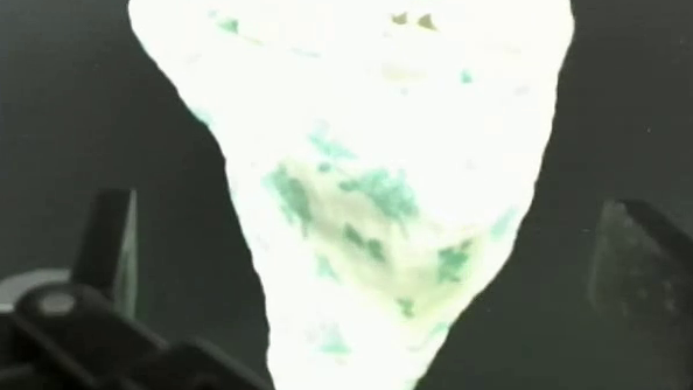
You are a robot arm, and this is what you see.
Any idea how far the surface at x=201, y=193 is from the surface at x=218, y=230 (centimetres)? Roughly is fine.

2 cm.

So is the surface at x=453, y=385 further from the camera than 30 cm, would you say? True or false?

True.

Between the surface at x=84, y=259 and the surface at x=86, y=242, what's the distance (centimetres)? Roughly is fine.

1 cm.

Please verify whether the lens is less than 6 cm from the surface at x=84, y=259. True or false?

False.

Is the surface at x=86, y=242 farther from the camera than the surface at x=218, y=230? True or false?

False.

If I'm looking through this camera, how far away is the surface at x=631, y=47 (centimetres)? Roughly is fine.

37 cm.

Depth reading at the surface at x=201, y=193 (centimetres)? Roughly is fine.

38 cm.

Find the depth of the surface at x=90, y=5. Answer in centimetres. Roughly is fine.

33 cm.

